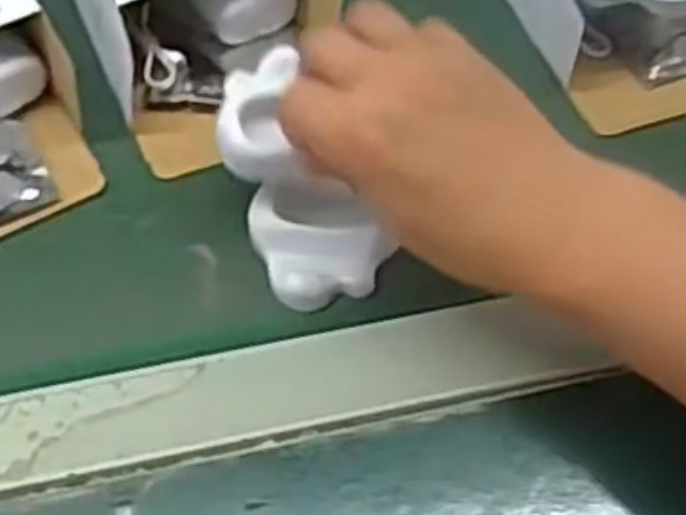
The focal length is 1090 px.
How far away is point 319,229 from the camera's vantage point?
0.45m

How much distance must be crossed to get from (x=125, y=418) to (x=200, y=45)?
0.19 meters

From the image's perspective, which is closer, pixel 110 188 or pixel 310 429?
pixel 310 429

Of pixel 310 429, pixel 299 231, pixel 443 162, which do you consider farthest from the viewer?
pixel 299 231

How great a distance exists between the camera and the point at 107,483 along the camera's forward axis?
0.40 metres

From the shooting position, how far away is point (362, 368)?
0.42 meters

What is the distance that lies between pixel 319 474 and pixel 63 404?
9.9 cm

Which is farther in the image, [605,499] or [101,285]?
[101,285]

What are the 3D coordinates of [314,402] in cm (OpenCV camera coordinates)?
(-1.0, 5.3, 41.2)

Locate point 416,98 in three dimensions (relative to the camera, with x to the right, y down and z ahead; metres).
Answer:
(0.025, -0.054, 0.370)

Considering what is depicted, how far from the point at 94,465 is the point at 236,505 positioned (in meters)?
0.05

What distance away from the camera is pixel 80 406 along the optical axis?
1.359 feet

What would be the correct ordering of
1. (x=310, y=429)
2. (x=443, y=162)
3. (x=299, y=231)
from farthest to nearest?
(x=299, y=231) → (x=310, y=429) → (x=443, y=162)

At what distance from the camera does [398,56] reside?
38.5 centimetres

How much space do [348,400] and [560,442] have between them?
0.08m

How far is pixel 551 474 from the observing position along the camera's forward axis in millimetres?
389

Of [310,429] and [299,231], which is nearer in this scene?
[310,429]

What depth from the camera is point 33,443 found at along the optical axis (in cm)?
40.6

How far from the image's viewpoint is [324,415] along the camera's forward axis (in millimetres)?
410

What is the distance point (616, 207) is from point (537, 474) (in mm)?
105

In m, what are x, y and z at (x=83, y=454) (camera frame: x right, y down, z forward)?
(-0.092, 0.070, 0.404)

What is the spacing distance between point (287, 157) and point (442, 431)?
0.402 ft

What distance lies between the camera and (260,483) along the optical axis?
394 mm
